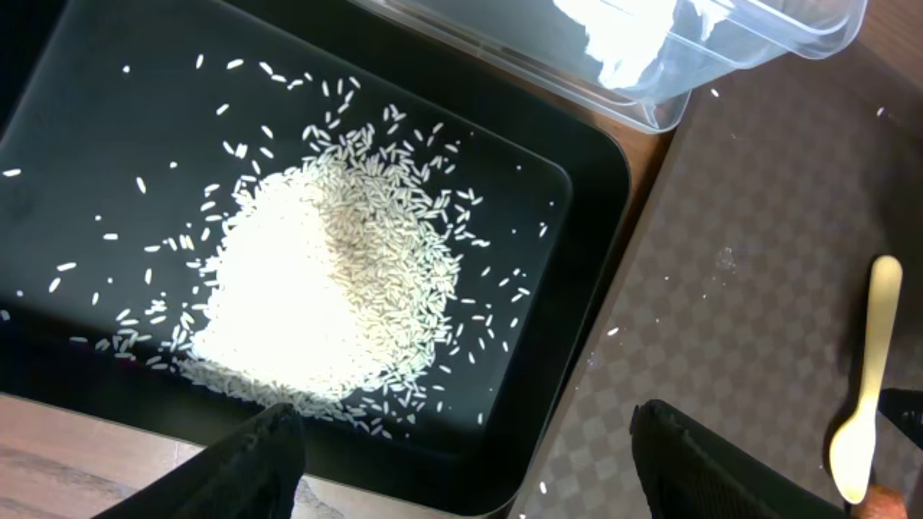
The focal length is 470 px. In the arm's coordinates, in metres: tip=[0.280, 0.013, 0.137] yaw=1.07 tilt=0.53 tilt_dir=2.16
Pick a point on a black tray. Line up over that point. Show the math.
Black tray: at (84, 130)
Spot straight below the gripper: (386, 330)
Offset right in the picture ≈ -0.130 m
Offset up in the picture ≈ 0.090 m
Picture right, in the arm's axes = (cos(yaw), sin(yaw)) = (cos(1.07), sin(1.07)) = (0.480, 0.877)
Picture up, in the arm's axes = (-sin(yaw), cos(yaw)) = (-0.877, 0.480)
Move = offset right * picture right + offset up * picture up = -0.130 * (0.480, 0.877) + 0.090 * (-0.877, 0.480) = (-0.141, -0.071) m
Goal = tip + move = (0.280, 0.013) + (-0.141, -0.071) = (0.139, -0.058) m
Length of the move = sqrt((-0.141)^2 + (-0.071)^2) = 0.158 m
Lined up before moving (within 0.02 m)? 0.158 >= 0.02, so no
